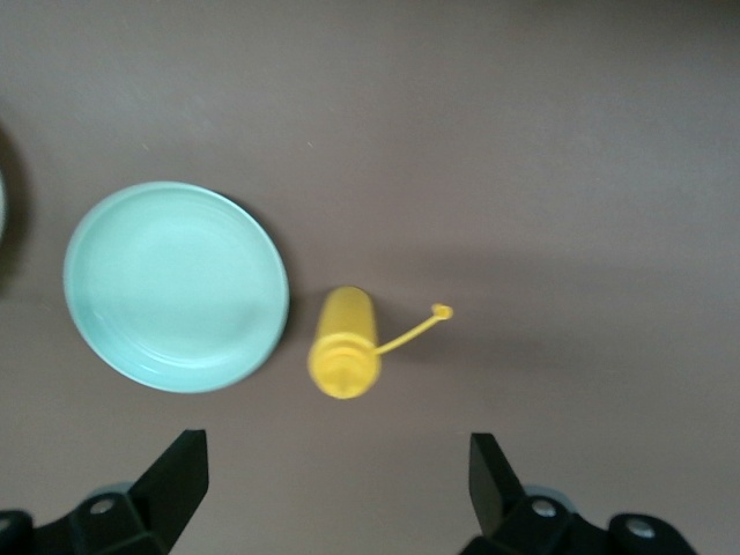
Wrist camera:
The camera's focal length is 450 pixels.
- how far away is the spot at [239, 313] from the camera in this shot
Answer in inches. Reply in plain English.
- The spot at [239, 313] is at a depth of 17 in.
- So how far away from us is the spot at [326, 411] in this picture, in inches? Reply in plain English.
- The spot at [326, 411] lies at roughly 19 in from the camera.
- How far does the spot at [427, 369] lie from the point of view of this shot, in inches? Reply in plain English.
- The spot at [427, 369] lies at roughly 18 in from the camera.
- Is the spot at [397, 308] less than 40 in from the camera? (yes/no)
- Yes.
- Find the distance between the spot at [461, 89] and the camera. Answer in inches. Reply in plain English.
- The camera's distance to the spot at [461, 89] comes out to 16 in.
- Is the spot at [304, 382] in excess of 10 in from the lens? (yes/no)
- Yes.
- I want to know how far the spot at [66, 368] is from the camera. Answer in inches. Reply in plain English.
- The camera's distance to the spot at [66, 368] comes out to 18 in.
